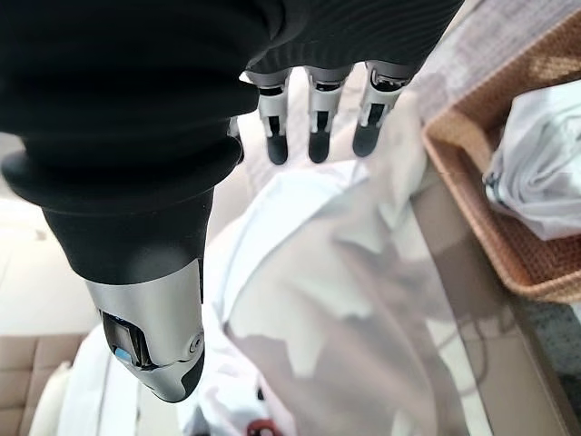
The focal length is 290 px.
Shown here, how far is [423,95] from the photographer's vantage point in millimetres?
740

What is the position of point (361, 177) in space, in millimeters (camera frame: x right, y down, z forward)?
(123, -82, 416)

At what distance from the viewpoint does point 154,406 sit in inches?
19.05

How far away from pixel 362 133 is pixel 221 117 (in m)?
0.12

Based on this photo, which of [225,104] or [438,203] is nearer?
[225,104]

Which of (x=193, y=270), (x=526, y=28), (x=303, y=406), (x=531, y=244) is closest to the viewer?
(x=193, y=270)

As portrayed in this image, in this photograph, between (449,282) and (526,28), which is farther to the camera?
(526,28)

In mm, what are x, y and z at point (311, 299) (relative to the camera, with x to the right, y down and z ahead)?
(42, 79, 343)

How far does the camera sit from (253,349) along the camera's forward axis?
13.41 inches

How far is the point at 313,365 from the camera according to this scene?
311mm

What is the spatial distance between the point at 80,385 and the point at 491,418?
1.18 meters

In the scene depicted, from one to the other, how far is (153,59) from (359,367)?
0.34 meters

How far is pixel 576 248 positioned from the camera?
0.37m

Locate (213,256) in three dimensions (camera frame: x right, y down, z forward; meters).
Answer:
(-0.099, 0.036, 0.442)

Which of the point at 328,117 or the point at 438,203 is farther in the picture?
the point at 438,203

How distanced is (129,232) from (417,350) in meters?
0.38

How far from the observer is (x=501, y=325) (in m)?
0.34

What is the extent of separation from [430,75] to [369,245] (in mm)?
608

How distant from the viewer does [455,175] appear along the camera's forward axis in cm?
42.4

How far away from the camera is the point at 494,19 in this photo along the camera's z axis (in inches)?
25.19

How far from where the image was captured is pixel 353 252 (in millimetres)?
377

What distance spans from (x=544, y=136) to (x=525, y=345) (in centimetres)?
25.1

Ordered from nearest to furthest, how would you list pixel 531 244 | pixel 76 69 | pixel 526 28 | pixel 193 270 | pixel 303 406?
pixel 76 69 → pixel 193 270 → pixel 303 406 → pixel 531 244 → pixel 526 28
